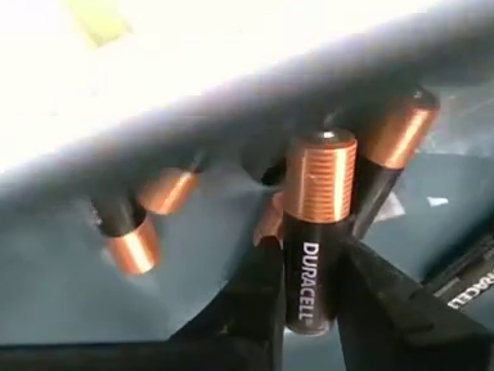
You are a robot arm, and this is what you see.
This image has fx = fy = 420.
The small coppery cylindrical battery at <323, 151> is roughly 1.4 centimeters across.
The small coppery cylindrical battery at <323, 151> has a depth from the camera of 8.6 centimeters.
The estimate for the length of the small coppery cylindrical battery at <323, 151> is 4.6 centimeters.
